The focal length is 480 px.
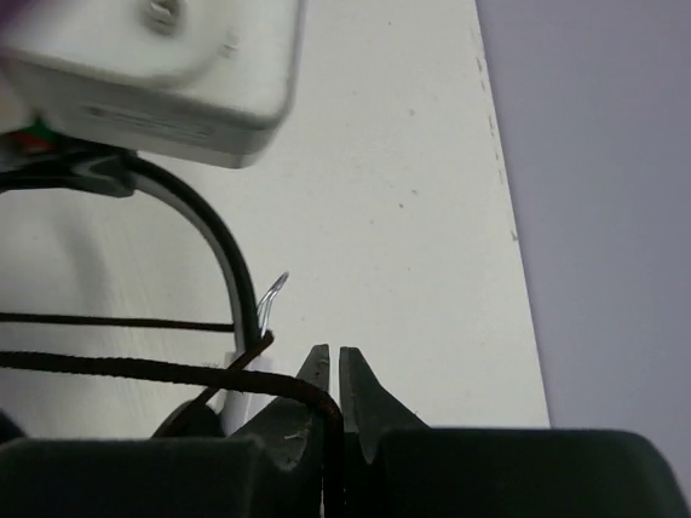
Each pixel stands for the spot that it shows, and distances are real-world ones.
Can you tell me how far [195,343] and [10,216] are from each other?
0.164 metres

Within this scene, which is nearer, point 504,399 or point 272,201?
point 272,201

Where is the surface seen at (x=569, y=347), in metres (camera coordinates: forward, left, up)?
(0.667, -0.313, -0.125)

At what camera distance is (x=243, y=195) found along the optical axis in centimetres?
42.3

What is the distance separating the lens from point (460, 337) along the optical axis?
60.9 cm

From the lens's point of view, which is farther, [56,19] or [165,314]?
[165,314]

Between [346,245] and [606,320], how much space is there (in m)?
0.368

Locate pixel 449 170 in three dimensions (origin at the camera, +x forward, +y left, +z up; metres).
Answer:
(0.595, -0.129, 0.110)

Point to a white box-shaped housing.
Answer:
(161,57)

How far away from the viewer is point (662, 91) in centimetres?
49.9

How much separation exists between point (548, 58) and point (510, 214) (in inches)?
8.03

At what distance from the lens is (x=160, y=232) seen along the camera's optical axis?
378 mm

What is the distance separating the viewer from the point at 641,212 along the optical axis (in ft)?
1.795

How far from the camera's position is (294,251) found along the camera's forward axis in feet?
1.499

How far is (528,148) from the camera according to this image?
0.630 meters

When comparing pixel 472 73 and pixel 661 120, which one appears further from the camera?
pixel 472 73

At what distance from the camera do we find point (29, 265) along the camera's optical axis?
1.057ft

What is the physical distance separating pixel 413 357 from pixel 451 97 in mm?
324
